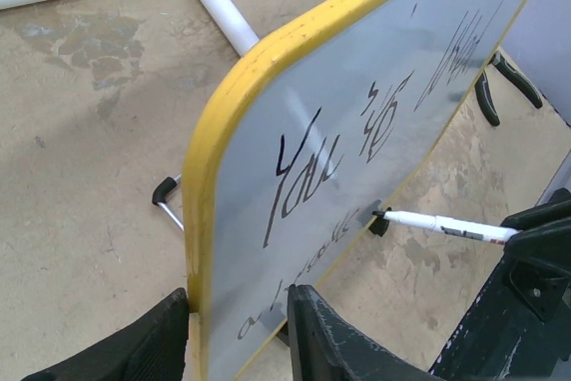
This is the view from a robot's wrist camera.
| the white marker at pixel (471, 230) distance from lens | 0.25 meters |
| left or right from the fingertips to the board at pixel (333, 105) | right |
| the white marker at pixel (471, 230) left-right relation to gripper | right |
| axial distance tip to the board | 0.03 meters |
